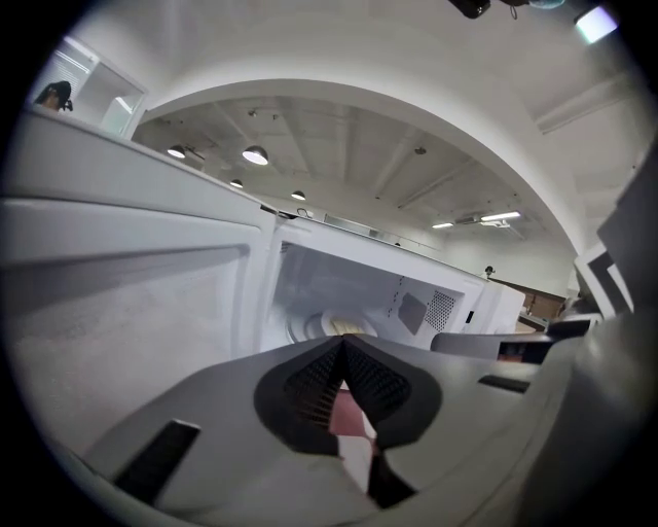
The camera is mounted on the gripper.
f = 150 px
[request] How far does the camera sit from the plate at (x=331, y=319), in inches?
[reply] Roughly 13.7 inches from the viewpoint.
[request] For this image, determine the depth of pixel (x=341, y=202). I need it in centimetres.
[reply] The camera is 422.8 centimetres from pixel (x=341, y=202).
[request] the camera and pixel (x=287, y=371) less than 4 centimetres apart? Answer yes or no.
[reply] no
